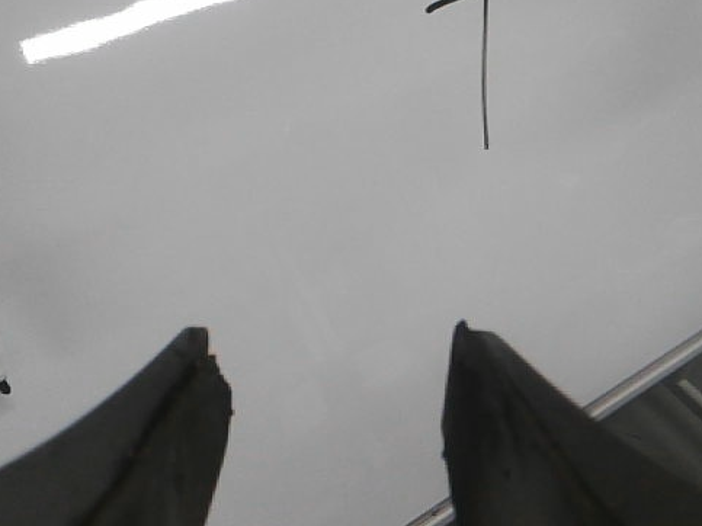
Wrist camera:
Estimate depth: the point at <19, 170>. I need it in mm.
~337 mm
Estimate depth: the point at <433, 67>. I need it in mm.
~423 mm
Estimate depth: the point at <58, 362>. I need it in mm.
~368 mm
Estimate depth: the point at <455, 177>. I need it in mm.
~447 mm
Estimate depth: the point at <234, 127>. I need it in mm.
~378 mm
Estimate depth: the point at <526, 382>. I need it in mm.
~100 mm
